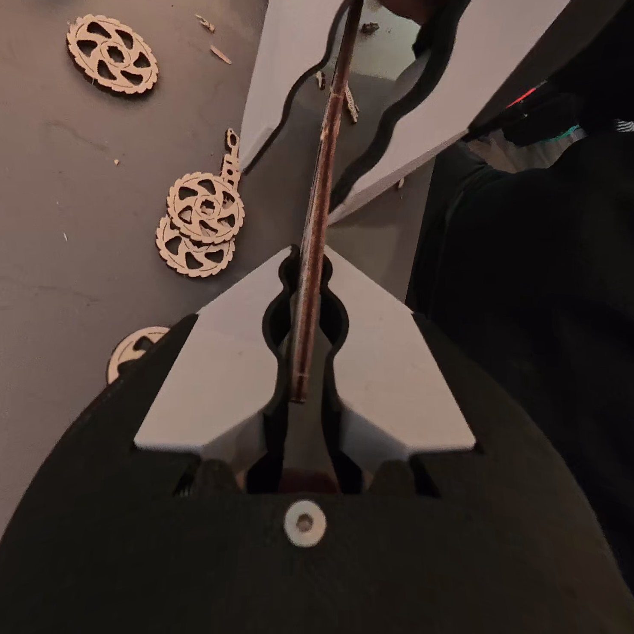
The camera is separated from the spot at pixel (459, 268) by 24.6cm.
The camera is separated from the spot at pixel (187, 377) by 7.7cm.
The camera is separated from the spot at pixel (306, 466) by 17.6cm.
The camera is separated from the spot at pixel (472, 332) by 23.0cm.
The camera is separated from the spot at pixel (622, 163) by 21.8cm.
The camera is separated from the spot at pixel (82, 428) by 6.7cm.
